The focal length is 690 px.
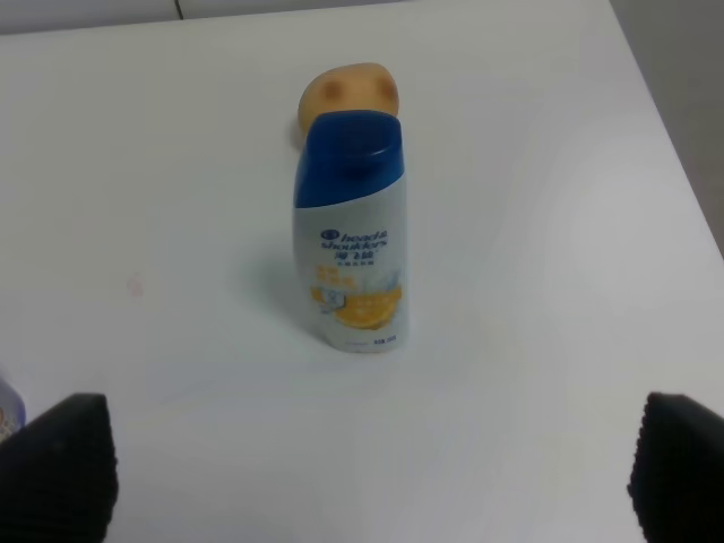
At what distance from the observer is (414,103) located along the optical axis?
553 millimetres

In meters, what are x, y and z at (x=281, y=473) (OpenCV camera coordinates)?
(-0.044, 0.106, 0.366)

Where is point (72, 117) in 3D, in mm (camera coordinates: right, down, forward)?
(-227, -121, 541)

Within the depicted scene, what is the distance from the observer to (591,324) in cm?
42.4

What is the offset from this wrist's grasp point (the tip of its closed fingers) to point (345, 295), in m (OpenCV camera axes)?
(-0.012, -0.018, 0.242)

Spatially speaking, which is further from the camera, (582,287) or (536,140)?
(536,140)

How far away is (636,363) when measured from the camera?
1.334 ft

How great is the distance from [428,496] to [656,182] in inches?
11.31

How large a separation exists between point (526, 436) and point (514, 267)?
0.12m

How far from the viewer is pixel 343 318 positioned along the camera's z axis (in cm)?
38.0

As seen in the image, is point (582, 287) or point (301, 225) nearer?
point (301, 225)

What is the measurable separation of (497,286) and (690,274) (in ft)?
0.41

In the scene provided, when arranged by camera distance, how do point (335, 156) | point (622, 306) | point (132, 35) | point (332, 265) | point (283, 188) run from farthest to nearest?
point (132, 35), point (283, 188), point (622, 306), point (332, 265), point (335, 156)

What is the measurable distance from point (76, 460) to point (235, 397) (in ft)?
0.94

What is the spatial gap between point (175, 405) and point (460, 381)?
0.16 m

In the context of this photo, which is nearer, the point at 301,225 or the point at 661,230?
the point at 301,225

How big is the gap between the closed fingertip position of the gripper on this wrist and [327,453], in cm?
26.2

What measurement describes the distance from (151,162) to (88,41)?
0.572ft

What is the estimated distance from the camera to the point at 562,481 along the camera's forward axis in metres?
0.36

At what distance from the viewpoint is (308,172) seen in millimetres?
307

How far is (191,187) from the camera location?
1.624 ft

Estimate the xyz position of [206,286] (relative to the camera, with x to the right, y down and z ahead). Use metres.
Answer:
(-0.101, 0.009, 0.440)

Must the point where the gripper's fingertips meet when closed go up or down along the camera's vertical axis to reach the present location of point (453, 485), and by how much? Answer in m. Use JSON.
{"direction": "down", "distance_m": 0.082}

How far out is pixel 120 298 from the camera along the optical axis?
1.428 feet

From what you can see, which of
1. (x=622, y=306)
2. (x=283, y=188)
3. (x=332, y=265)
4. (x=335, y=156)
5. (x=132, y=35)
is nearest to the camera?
(x=335, y=156)

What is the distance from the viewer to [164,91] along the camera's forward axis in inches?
22.16

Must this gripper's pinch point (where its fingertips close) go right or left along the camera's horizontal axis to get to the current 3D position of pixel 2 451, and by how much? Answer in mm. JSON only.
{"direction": "left", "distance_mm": 52}
